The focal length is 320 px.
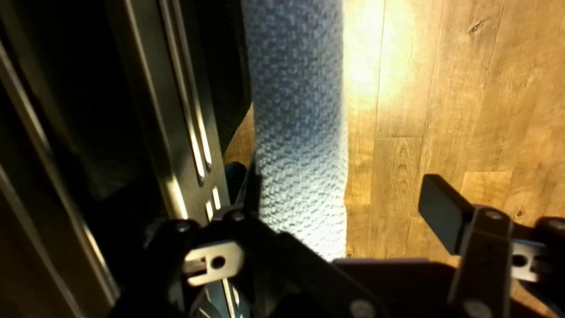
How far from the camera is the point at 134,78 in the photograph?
4.61 inches

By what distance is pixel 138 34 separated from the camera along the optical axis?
0.113 metres

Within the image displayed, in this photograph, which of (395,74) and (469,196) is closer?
(395,74)

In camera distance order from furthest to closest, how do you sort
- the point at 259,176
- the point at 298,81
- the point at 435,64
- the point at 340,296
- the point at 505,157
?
the point at 505,157 > the point at 435,64 > the point at 259,176 > the point at 298,81 > the point at 340,296

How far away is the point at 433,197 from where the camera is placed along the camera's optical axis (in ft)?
0.494

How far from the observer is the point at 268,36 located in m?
0.125

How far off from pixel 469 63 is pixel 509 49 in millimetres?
102

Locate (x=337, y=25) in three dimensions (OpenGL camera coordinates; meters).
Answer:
(0.020, 0.052, -0.127)

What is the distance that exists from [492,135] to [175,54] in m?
1.126

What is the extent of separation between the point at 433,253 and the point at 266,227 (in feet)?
4.455

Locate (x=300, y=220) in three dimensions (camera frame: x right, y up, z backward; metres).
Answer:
(0.008, -0.030, -0.160)

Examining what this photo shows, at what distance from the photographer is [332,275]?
0.081m

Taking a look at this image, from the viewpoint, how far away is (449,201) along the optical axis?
135 millimetres

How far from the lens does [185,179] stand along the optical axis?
0.490 ft

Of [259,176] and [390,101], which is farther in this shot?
[390,101]

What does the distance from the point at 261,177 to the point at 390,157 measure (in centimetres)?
100.8

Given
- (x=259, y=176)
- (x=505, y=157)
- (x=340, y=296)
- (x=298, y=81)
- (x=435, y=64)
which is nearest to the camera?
(x=340, y=296)

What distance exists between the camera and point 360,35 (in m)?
0.914

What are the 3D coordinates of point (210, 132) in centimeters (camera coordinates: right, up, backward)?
(-4.3, 1.6, -18.8)

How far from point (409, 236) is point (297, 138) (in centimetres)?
124.5

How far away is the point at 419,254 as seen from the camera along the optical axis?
1.289 meters

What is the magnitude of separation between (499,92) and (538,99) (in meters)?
0.115

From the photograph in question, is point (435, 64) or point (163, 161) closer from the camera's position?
point (163, 161)
